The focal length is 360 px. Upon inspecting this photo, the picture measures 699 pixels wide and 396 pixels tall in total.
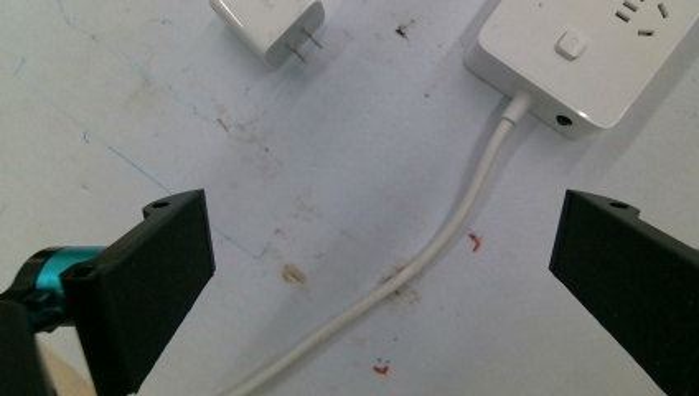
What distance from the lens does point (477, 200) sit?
0.707ft

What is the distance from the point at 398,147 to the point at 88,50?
8.50 inches

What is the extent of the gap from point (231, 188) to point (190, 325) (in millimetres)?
92

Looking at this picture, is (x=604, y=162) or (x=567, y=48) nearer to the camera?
(x=567, y=48)

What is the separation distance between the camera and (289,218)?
0.224 meters

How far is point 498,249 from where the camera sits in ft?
0.702

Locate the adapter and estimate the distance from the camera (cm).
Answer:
(267,25), 19.9 cm

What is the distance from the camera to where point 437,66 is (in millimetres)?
218

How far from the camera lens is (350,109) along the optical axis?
0.222m

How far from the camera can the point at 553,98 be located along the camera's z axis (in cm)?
18.5

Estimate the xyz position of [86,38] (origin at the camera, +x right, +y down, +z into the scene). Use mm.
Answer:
(-176, -106, 237)

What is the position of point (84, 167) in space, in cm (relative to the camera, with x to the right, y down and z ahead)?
(-17.6, -2.0, 23.6)

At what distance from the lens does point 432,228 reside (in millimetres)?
217

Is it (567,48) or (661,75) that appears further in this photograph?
(661,75)

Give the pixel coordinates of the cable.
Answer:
(437, 248)

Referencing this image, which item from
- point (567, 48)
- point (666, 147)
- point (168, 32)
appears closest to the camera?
point (567, 48)

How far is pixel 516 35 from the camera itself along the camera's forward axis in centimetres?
18.6

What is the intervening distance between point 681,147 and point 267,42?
0.246 meters

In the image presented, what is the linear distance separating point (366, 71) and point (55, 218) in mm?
227
